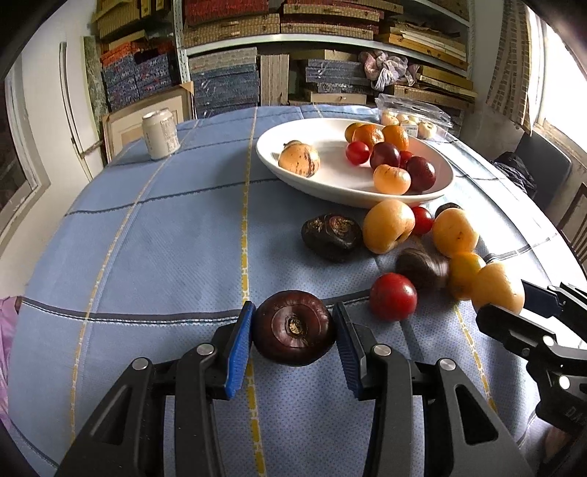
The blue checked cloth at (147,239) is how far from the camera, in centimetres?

Looks like 19.8 centimetres.

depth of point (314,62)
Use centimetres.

Around 95.0 centimetres.

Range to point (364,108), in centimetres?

It's 53.5 centimetres away.

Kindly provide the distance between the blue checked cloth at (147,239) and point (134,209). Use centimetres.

Estimated: 7.7 centimetres.

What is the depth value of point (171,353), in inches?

Maybe 4.9 inches.

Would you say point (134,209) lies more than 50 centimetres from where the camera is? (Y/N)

N

